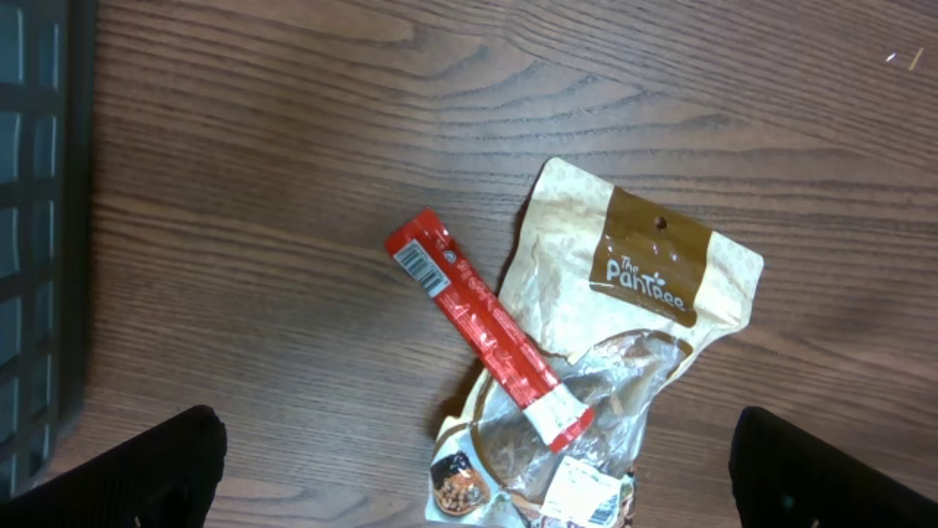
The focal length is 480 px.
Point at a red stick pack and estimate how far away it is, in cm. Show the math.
Location: (421, 244)
Opposite edges: (405, 224), (575, 437)
Apparent span = √((575 - 405)² + (437 - 224)²) = 273 px
Physical span ≈ 15.6 cm
Depth = focal length × physical span / apparent span = 480 × 15.6 / 273 = 27.4 cm
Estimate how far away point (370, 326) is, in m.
0.278
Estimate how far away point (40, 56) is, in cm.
18.6
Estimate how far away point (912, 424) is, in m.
0.345
